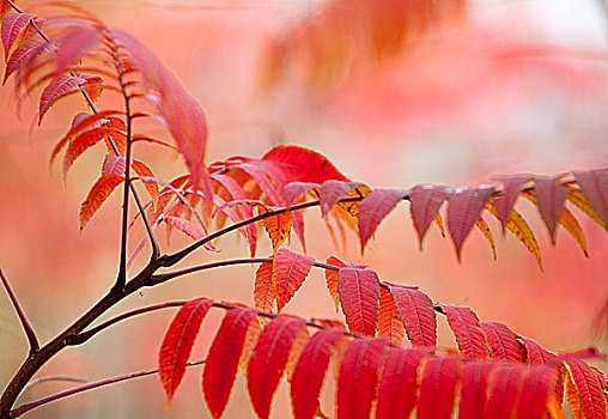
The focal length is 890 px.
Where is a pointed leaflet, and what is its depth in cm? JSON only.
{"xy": [180, 344], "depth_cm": 64.1}
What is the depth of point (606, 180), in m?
0.577
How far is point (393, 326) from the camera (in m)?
0.776
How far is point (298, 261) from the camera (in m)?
0.728
